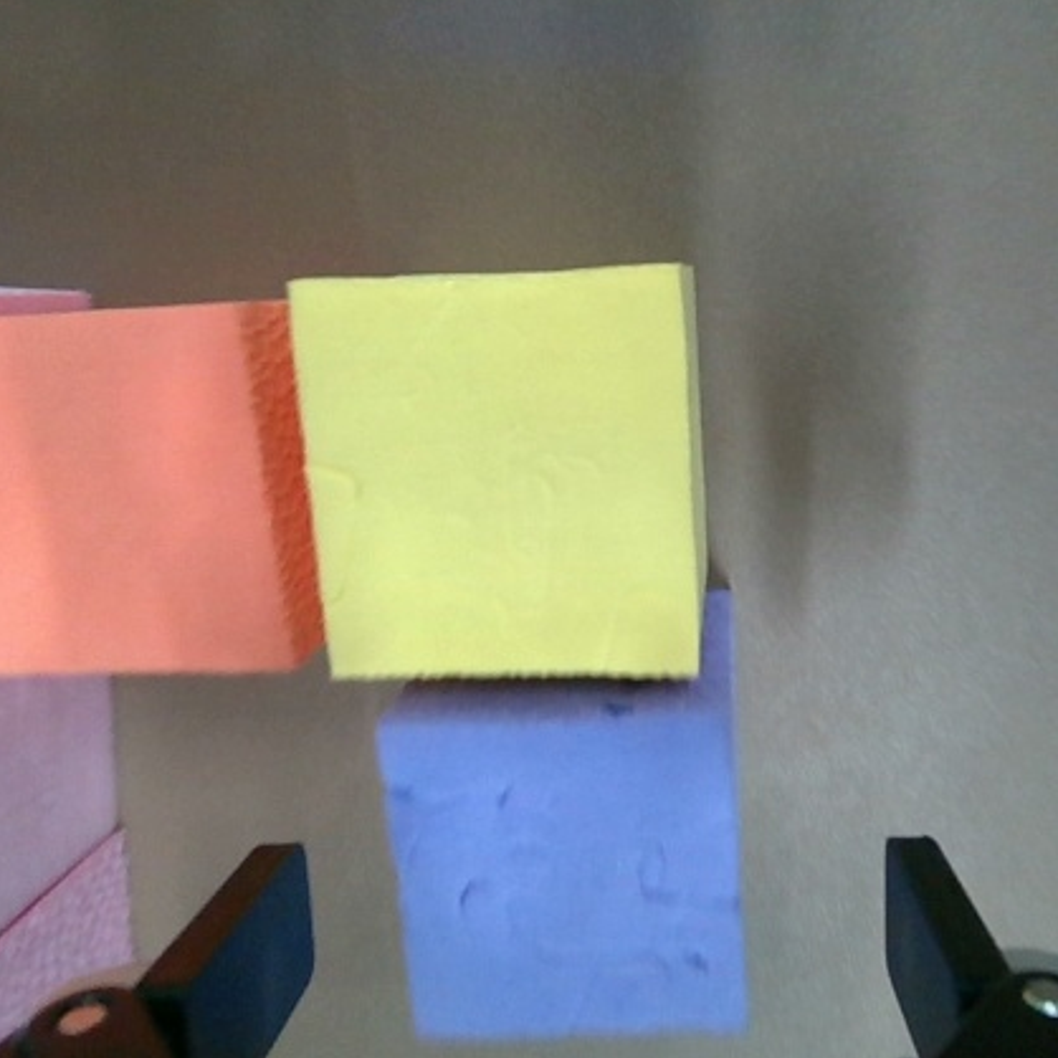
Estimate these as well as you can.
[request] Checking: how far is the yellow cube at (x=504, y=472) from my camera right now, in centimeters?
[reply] Somewhere near 15.0 cm.
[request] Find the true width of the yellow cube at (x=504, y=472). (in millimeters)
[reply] Just about 62 mm.
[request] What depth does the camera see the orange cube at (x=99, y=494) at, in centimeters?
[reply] It's roughly 15.4 cm from the lens.
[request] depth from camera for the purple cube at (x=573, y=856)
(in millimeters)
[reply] 158 mm or so.
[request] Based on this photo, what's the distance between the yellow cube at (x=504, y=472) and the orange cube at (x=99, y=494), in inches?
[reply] The distance is about 2.6 in.
